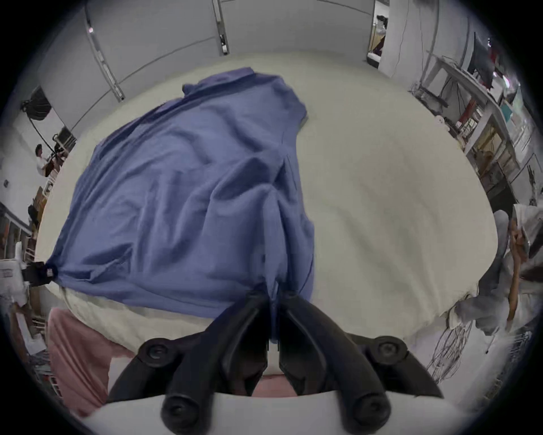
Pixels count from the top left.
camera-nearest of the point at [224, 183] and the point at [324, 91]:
The point at [224, 183].
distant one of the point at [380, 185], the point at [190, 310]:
The point at [380, 185].
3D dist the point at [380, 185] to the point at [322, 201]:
86 mm.
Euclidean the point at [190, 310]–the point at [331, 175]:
220 mm.
